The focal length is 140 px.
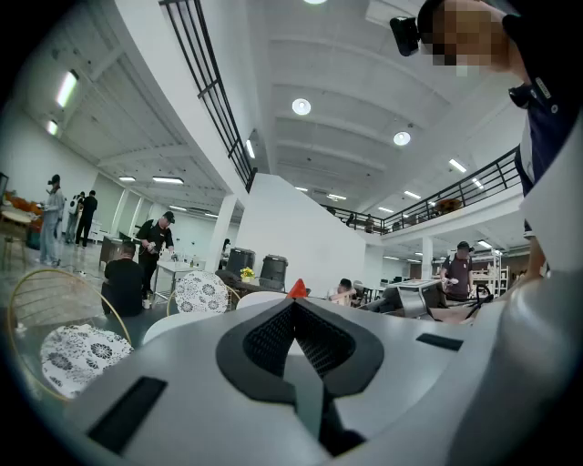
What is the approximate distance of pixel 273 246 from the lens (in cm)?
364.4

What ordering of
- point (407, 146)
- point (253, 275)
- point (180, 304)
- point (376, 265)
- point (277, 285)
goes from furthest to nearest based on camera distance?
point (376, 265), point (407, 146), point (277, 285), point (253, 275), point (180, 304)

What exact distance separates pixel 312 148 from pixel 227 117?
11.417 ft

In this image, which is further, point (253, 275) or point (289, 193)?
point (289, 193)

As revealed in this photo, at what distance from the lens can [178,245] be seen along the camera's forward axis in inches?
188.66

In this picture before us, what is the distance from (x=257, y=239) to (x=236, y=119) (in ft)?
10.075

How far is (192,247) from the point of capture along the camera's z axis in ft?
16.001

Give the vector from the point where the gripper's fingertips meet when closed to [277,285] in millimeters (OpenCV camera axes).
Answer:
(-225, 691, 1752)

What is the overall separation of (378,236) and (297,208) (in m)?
3.949

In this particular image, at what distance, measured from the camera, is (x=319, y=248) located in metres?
3.755

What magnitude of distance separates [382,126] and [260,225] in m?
5.022

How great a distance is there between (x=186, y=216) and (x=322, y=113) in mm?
6505

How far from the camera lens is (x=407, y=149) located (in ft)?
12.376

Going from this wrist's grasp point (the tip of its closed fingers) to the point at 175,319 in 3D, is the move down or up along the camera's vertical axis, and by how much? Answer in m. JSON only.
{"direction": "down", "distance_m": 0.328}

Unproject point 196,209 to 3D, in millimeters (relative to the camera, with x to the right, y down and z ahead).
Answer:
(-4069, -968, 5086)

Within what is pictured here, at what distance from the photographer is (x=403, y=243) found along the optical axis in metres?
4.472

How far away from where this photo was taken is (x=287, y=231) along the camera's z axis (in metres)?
3.760

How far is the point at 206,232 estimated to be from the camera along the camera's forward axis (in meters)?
5.070

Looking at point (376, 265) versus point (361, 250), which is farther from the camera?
point (376, 265)

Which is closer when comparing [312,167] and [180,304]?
[180,304]

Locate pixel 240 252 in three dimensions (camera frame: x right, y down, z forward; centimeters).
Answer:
(-117.2, 45.1, 298.5)

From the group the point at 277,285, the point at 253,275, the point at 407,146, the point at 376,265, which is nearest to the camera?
the point at 253,275

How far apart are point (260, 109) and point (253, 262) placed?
13.541 ft

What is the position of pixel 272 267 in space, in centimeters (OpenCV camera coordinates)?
(-45.4, 78.6, 305.5)

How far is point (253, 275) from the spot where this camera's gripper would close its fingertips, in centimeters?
169.9

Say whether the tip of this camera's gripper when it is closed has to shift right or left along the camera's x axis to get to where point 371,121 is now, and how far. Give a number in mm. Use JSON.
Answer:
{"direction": "right", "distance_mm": 2468}

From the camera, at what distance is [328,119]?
3.629 m
